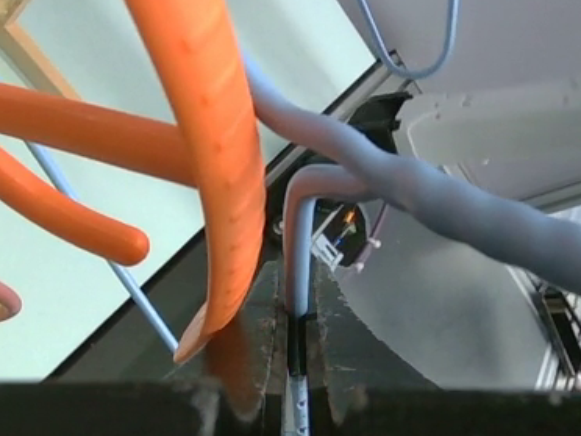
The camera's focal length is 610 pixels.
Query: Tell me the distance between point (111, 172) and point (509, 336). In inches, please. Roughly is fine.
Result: About 25 in
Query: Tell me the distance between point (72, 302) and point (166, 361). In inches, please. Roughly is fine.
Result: About 4 in
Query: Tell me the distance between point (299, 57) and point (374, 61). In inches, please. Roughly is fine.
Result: About 6 in
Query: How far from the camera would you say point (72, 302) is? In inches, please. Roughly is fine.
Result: About 19 in
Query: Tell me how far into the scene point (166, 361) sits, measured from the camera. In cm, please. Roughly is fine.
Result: About 52 cm
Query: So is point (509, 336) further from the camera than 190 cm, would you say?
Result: No
